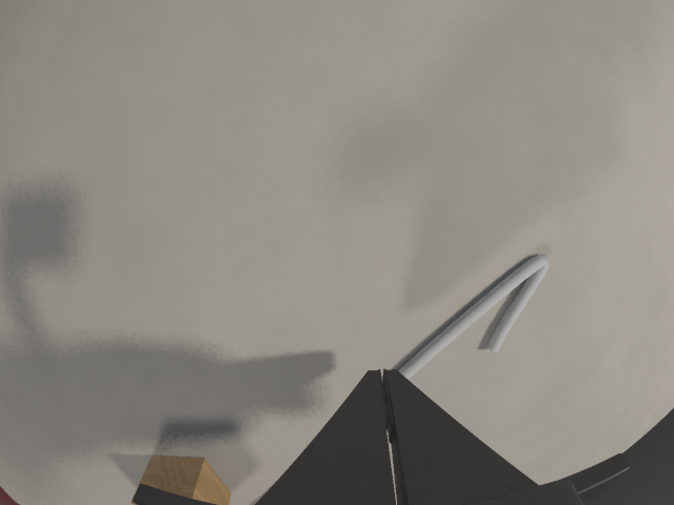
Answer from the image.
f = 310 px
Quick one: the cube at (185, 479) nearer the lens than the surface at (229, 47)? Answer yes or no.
no
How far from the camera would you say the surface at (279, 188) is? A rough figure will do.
Roughly 4 in.
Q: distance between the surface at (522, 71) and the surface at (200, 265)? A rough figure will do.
It's about 6 in.
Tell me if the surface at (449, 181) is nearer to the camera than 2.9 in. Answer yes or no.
no
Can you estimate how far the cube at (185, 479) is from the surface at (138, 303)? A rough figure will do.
Roughly 4 in in a straight line.
